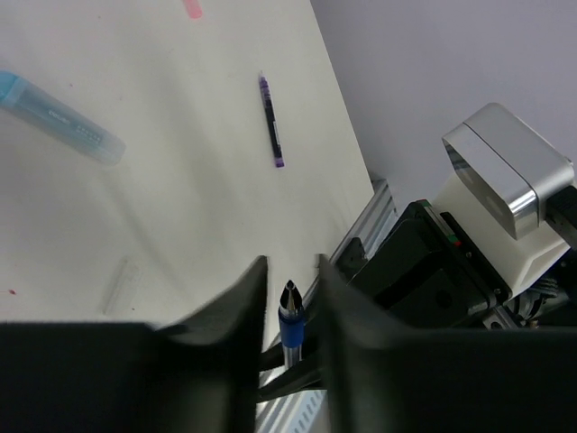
Would the dark purple pen at <263, 83> lead if the dark purple pen at <263, 83> and the blue pen at <291, 311> got reeled in toward the camera together?
A. no B. yes
A
If this were one lens of a stereo pair, which would show the smaller disparity between left and right images: the dark purple pen at <263, 83> or the blue pen at <291, 311>?
A. the dark purple pen B. the blue pen
A
